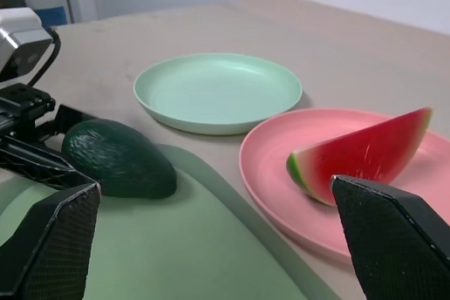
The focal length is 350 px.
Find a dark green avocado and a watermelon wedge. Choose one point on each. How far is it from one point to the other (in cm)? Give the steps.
Dark green avocado: pixel (105, 148), depth ~ 25.1 cm
Watermelon wedge: pixel (373, 153), depth ~ 24.2 cm
Difference across the image ~ 19.1 cm
Depth difference = 25.1 - 24.2 = 0.9 cm
Distance = sqrt(difference across the image**2 + depth difference**2) = sqrt(19.1**2 + 0.9**2) = 19.1 cm
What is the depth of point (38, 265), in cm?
6.3
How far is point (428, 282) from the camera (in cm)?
6.3
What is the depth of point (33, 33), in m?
0.246
